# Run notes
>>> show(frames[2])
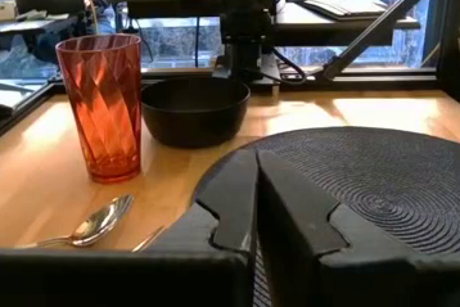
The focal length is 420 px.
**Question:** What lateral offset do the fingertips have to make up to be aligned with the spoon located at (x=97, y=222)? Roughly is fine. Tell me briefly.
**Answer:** Maybe 12 centimetres to the left.

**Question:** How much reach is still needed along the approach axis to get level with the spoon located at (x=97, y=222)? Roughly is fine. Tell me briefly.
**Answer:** 23 centimetres in the pointing direction.

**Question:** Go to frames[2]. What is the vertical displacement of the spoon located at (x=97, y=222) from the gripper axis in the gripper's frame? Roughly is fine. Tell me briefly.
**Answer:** Roughly 19 centimetres down.

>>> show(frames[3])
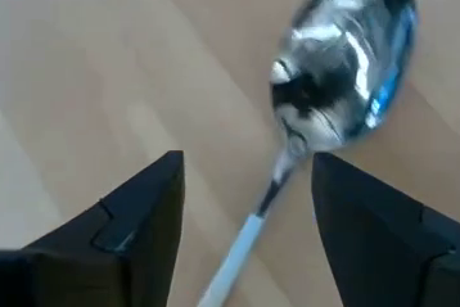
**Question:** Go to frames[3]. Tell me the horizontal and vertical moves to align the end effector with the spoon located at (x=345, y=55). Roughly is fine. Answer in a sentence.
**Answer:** Adjust 3 centimetres to the right and 2 centimetres up.

